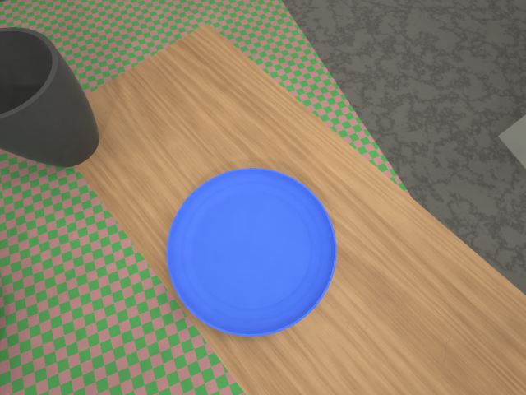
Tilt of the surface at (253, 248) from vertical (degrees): 90
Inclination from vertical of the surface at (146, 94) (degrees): 90
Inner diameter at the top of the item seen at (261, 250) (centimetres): 14.1
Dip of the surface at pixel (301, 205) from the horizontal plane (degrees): 27
